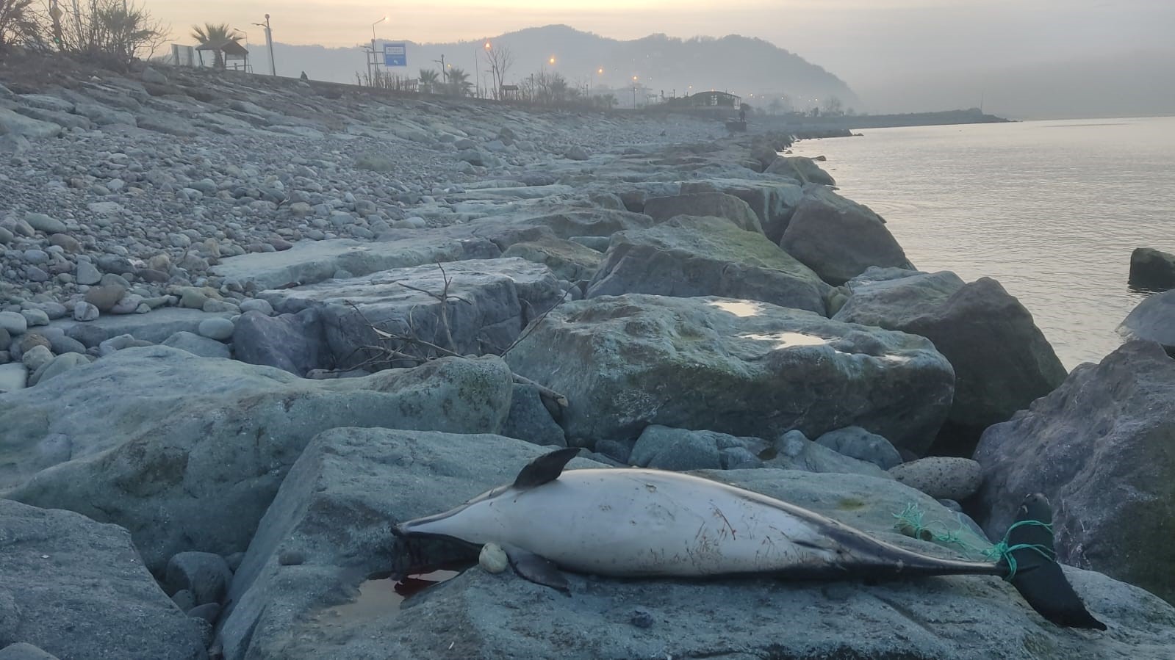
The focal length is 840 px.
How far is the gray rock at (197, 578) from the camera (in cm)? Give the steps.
Opposite edges: (163, 578), (231, 578)
True span ~ 25.1 cm
Span in the image = 231 - 163 = 68 px
Distance = focal length * true span / span in the image = 840 * 25.1 / 68 = 310.1 cm
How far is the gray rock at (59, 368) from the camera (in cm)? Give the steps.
Opposite edges: (29, 379), (86, 355)
True span ~ 37.9 cm
Span in the image = sqrt((86 - 29)**2 + (379 - 355)**2) = 62 px
Distance = focal length * true span / span in the image = 840 * 37.9 / 62 = 513.5 cm
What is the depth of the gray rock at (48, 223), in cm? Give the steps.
Opposite edges: (24, 217), (67, 230)
True span ~ 38.8 cm
Span in the image = sqrt((67 - 24)**2 + (230 - 217)**2) = 45 px
Distance = focal length * true span / span in the image = 840 * 38.8 / 45 = 724.3 cm
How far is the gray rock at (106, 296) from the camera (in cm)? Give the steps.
Opposite edges: (85, 297), (124, 297)
True span ~ 29.3 cm
Span in the image = 124 - 85 = 39 px
Distance = focal length * true span / span in the image = 840 * 29.3 / 39 = 631.1 cm
